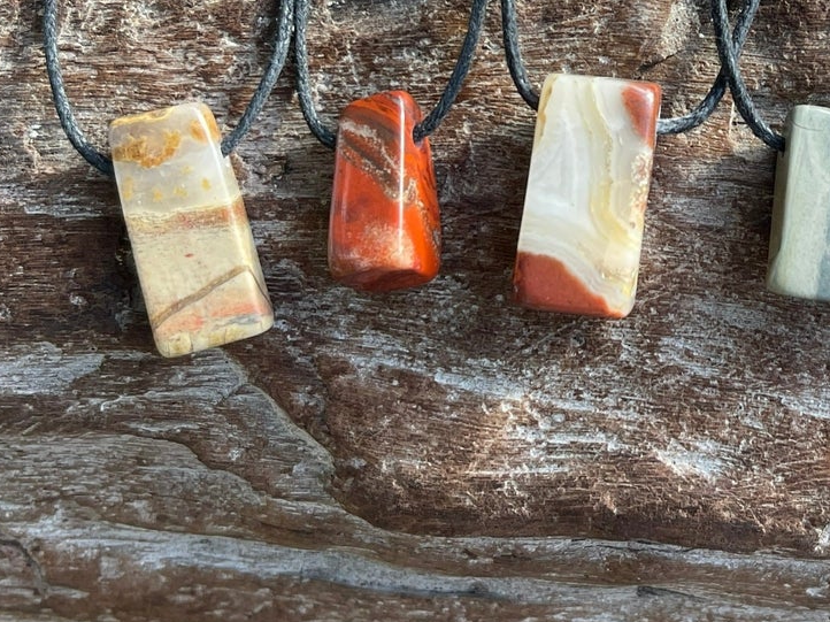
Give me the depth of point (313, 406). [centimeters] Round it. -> 24 cm
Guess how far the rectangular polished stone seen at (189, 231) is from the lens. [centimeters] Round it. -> 23 cm
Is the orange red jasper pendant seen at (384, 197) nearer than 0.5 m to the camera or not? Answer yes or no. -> Yes
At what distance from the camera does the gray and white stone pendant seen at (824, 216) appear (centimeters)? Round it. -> 23 cm
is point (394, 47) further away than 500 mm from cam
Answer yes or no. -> No
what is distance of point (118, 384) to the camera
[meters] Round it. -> 0.24 m
